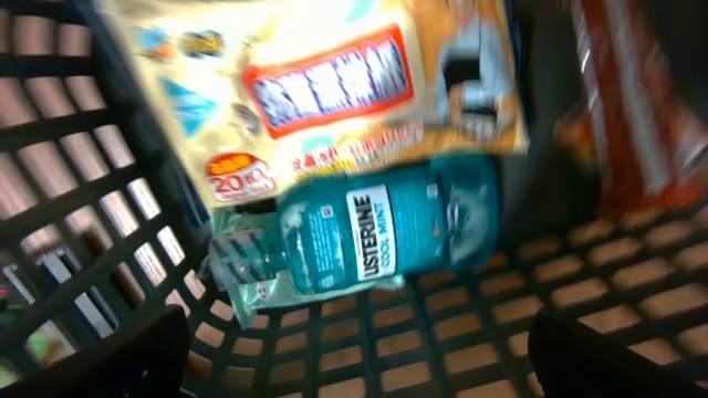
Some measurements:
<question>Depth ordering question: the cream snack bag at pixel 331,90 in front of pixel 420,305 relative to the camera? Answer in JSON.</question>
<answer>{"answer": true}</answer>
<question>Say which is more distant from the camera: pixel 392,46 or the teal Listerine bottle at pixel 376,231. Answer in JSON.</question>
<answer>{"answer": "teal Listerine bottle at pixel 376,231"}</answer>
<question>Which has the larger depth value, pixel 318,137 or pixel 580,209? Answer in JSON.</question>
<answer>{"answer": "pixel 580,209"}</answer>
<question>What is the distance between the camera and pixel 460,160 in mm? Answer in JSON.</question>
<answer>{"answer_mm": 228}</answer>
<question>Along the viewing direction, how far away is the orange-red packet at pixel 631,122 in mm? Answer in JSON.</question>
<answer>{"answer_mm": 217}</answer>
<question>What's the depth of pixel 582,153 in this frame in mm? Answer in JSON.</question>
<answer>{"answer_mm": 236}</answer>
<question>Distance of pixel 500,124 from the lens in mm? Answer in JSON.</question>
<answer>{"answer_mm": 216}</answer>
